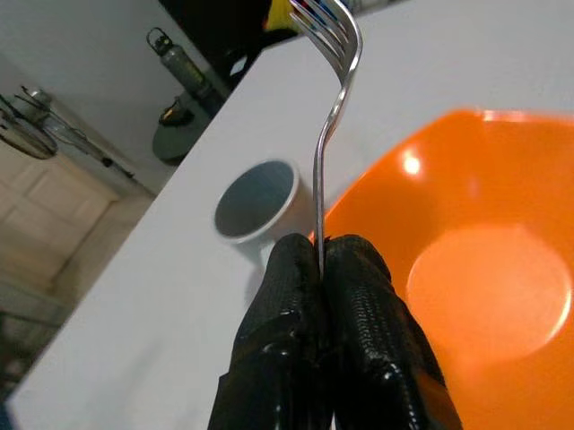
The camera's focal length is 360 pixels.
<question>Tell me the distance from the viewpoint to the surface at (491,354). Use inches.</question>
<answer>7.9</answer>
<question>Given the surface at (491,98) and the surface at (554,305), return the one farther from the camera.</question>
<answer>surface at (491,98)</answer>
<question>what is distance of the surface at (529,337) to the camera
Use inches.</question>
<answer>7.7</answer>
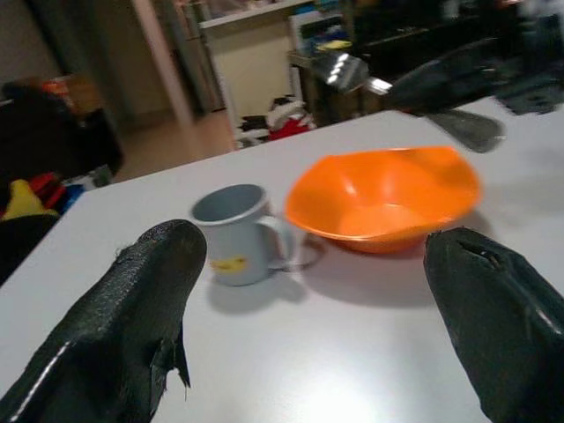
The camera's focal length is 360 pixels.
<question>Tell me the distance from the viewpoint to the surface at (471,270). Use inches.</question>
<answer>3.1</answer>
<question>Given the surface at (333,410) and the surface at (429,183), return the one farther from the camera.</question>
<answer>surface at (429,183)</answer>
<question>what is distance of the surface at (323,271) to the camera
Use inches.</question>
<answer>14.0</answer>
